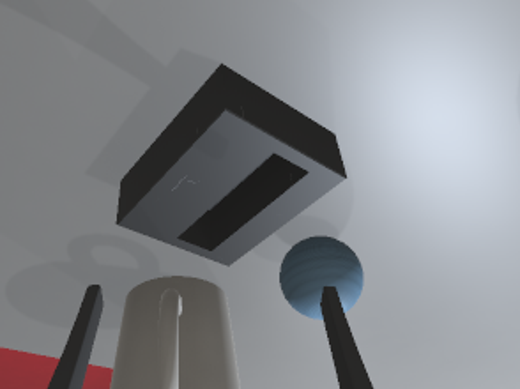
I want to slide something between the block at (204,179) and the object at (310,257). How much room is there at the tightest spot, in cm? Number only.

2.9

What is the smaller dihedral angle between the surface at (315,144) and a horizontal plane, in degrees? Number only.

90

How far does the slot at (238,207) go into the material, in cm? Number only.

2.4

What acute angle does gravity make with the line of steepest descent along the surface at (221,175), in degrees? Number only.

90

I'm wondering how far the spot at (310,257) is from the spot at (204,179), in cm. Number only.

8.0

